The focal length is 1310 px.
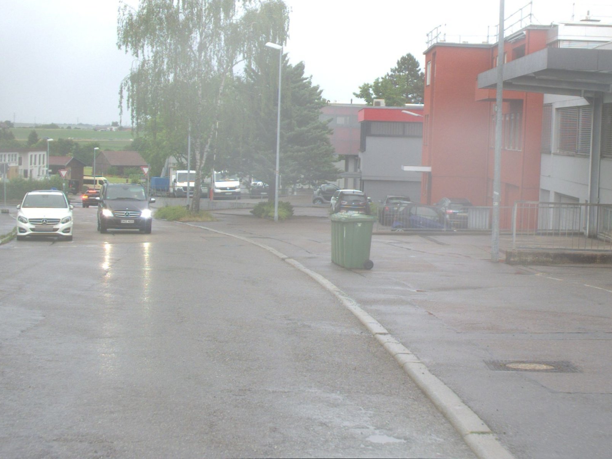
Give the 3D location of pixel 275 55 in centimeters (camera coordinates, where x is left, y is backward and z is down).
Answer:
(151, -6416, -847)

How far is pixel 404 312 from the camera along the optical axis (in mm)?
16665

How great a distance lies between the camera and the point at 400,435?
860cm

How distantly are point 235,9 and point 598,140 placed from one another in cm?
2292

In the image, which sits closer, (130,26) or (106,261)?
(106,261)

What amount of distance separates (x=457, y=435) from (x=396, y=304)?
9.38m

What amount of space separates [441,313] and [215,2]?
51369 millimetres

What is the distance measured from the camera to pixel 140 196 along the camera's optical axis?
4980 centimetres

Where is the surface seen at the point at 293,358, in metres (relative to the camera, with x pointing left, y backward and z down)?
(0.12, -12.34, 1.20)

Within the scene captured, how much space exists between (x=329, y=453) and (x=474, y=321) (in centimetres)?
754

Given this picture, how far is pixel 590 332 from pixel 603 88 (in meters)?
26.7

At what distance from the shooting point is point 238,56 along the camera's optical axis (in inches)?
2599

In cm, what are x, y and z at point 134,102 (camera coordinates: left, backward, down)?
(870, -6672, -641)

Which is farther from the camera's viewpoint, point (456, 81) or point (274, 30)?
point (456, 81)

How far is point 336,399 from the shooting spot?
1008cm

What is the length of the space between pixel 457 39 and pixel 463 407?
61962 mm

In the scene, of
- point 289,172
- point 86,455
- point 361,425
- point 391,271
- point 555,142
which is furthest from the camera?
point 289,172

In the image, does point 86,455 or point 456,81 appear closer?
point 86,455

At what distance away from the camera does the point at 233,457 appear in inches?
308

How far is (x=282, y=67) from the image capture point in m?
64.4

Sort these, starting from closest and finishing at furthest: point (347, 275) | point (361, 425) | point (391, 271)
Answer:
point (361, 425) < point (347, 275) < point (391, 271)

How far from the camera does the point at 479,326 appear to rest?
49.7ft

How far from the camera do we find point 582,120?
2016 inches
